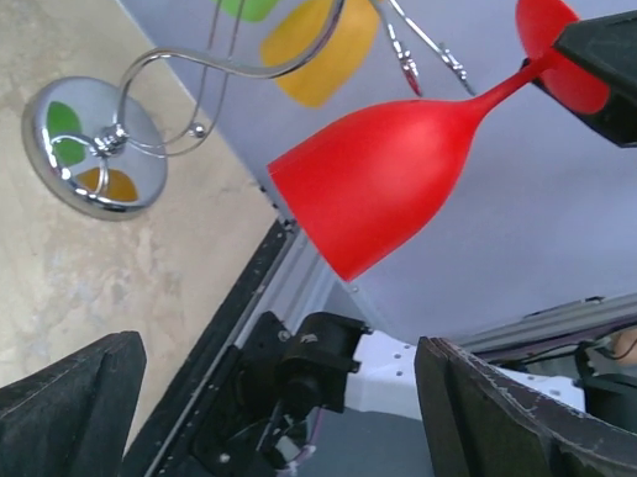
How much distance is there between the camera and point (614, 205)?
649 mm

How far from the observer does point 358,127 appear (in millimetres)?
277

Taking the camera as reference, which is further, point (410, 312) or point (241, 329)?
point (410, 312)

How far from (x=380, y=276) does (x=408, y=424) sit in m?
0.23

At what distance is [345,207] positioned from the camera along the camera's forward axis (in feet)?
0.88

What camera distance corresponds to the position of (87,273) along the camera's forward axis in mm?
472

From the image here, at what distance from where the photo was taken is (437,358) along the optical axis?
0.13 m

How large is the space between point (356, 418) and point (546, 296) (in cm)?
31.6

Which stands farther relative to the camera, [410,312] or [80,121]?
[410,312]

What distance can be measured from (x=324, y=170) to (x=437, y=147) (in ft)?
0.20

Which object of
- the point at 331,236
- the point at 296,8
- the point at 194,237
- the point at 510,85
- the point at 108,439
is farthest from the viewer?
the point at 194,237

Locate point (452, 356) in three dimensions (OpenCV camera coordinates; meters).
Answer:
(0.030, 0.027, 0.119)

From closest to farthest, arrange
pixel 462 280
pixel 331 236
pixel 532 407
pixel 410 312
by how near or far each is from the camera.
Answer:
1. pixel 532 407
2. pixel 331 236
3. pixel 462 280
4. pixel 410 312

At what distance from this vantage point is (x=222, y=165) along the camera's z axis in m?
0.68

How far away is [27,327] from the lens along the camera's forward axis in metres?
0.41

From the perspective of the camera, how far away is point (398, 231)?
0.28 meters

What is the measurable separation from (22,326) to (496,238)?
22.46 inches

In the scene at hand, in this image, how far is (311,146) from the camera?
0.28 metres

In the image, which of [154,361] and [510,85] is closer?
[510,85]

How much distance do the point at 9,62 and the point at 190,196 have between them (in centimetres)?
21.9

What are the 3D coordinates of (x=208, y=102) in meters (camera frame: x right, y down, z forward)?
(-0.152, -0.185, 0.729)

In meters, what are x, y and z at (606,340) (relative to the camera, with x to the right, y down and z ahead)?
(0.384, 0.137, 0.708)

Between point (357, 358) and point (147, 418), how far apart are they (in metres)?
0.20
